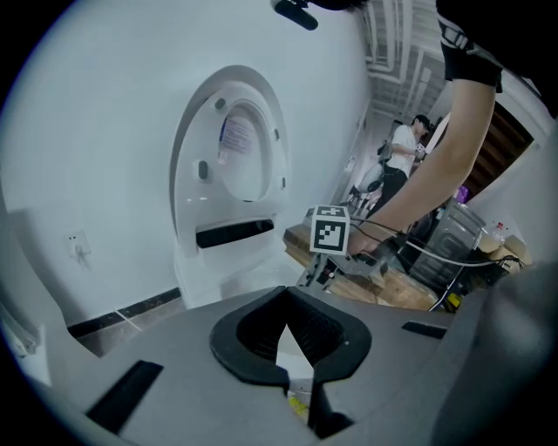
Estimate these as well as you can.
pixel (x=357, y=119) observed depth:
148 cm.
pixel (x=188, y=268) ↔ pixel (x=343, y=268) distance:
35 cm.
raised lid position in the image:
(x=227, y=165)
